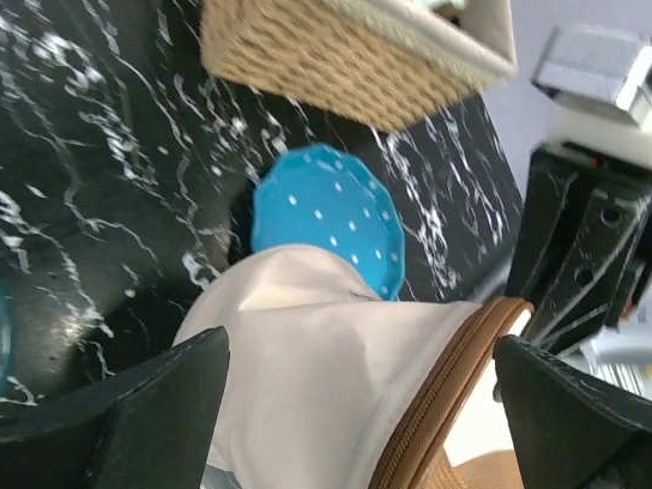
Range to the laundry bag at (361, 426)? Use a full sentence.
Judging by eye, the laundry bag at (361, 426) is 7 inches from the camera.

